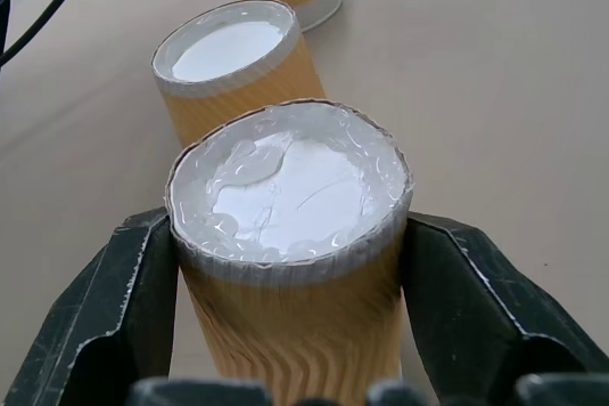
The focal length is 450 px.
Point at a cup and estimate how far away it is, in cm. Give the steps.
Location: (289, 199)
Edge pixels: (180, 255), (397, 259)
Span in the image = sqrt((397 - 180)^2 + (259 - 255)^2) = 217 px
Real span ≈ 4.3 cm
Distance = focal length * real span / span in the image = 450 * 4.3 / 217 = 8.9 cm
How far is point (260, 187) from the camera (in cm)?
9.6
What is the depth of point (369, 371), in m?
0.10
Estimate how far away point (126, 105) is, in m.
0.30
